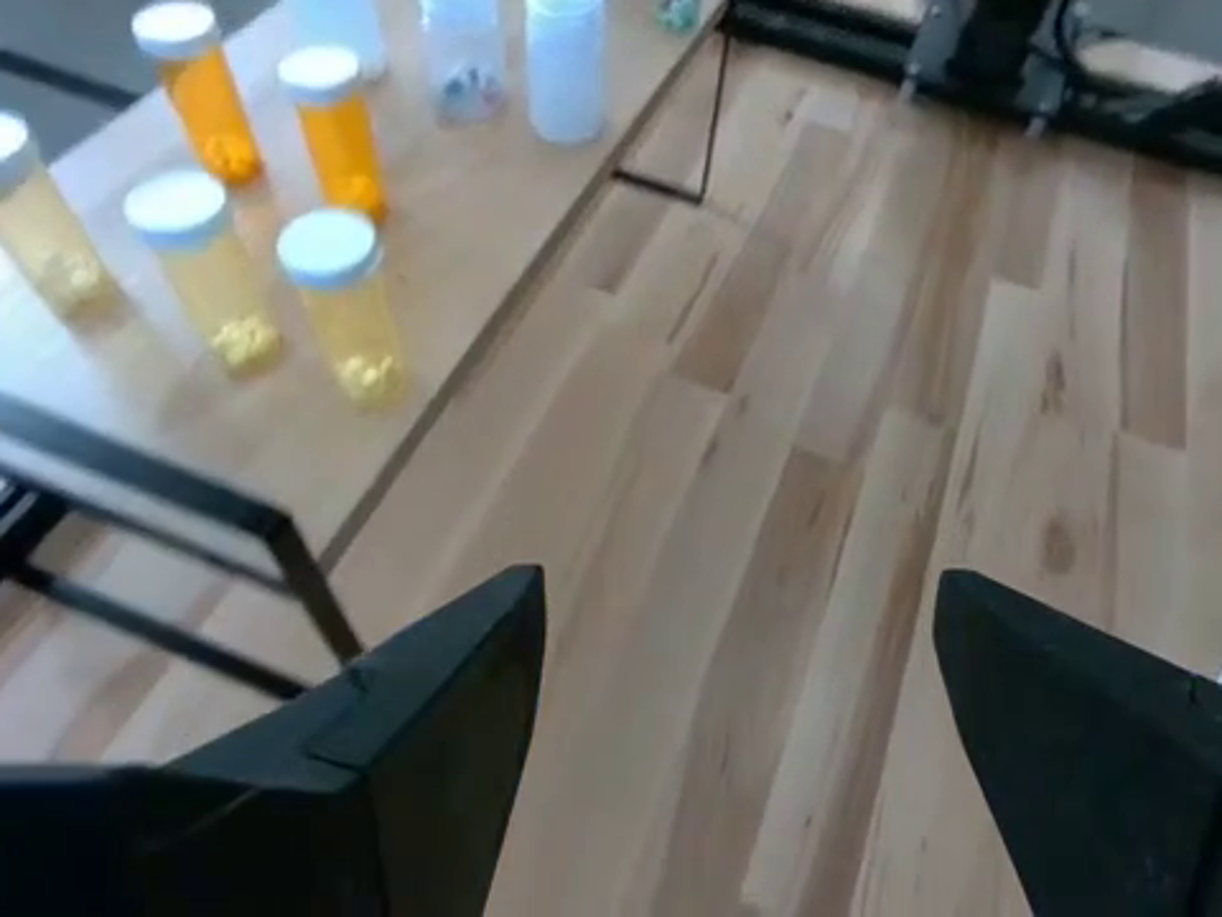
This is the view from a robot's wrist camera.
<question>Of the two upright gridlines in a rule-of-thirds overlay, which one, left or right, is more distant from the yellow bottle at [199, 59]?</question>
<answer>right</answer>
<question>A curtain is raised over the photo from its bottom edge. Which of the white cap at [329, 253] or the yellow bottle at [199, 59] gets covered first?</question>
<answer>the white cap</answer>
